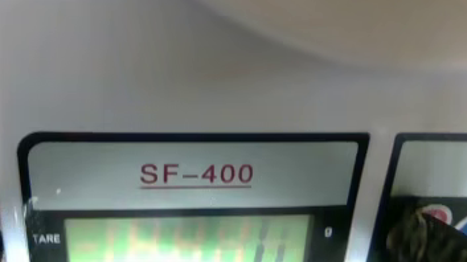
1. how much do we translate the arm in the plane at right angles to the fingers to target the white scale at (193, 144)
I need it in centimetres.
The sideways and vertical offset from the gripper's axis to the white scale is 0.1 cm to the left and 2.5 cm up.
